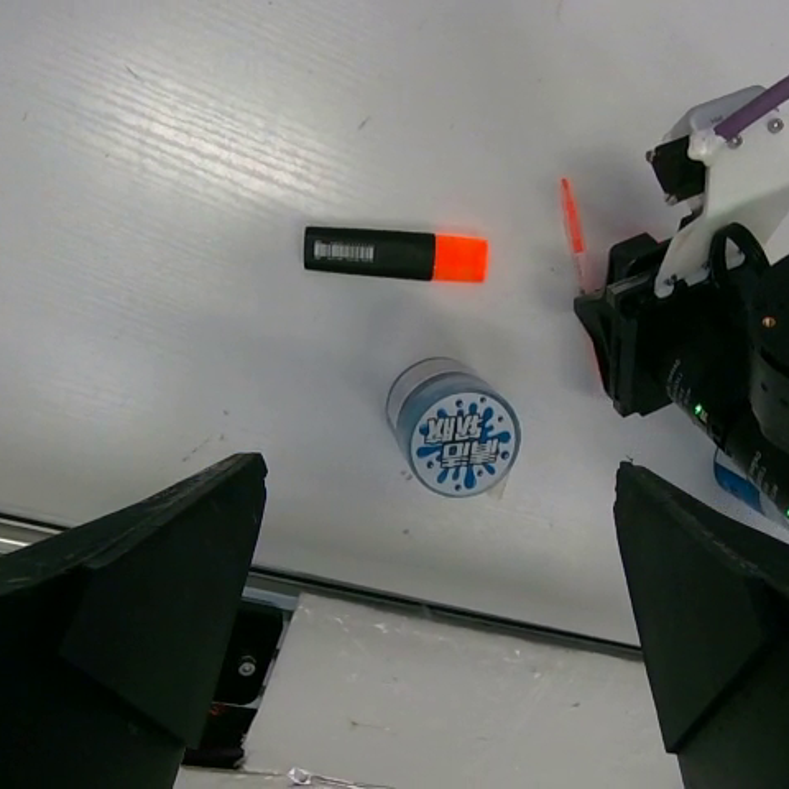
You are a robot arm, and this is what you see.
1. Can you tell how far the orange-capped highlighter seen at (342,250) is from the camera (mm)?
357 millimetres
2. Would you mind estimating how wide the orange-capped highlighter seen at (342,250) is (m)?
0.025 metres
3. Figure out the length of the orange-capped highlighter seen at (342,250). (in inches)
4.1 inches
